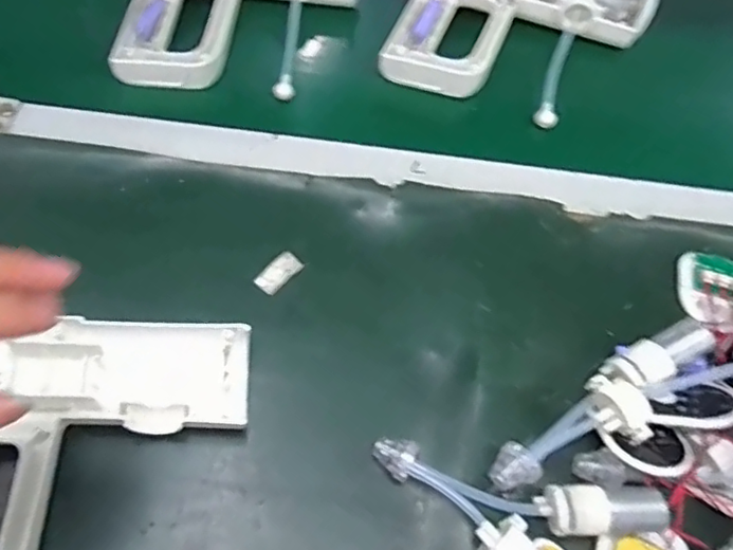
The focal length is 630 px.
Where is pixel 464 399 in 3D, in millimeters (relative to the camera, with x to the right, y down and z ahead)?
(61, 80, 417)

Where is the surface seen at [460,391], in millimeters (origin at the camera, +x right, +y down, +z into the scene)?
(59, 75, 418)

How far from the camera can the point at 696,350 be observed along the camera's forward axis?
0.417m

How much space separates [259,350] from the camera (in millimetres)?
406

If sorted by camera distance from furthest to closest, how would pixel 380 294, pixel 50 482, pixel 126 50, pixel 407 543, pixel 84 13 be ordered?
pixel 84 13 → pixel 126 50 → pixel 380 294 → pixel 407 543 → pixel 50 482

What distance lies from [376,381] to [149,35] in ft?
1.165

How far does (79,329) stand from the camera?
36.5 centimetres

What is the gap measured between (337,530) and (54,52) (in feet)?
1.834

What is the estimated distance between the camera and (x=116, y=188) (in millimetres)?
441

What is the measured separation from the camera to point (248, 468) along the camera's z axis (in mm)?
372

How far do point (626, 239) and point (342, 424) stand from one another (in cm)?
25.8

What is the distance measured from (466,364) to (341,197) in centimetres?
15.1

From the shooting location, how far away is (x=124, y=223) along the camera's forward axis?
43.4cm

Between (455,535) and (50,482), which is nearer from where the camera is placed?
(50,482)

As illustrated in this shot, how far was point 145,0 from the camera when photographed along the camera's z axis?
1.741ft

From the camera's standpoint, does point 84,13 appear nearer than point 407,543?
No

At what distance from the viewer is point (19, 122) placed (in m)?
0.471

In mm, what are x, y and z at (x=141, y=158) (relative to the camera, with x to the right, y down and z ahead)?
(-171, -89, 461)

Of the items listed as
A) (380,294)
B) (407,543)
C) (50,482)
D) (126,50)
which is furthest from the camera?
(126,50)

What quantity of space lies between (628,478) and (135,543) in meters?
0.287

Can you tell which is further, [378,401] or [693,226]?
[693,226]

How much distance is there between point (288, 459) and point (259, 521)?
0.039 m

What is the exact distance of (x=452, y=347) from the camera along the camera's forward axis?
432 mm
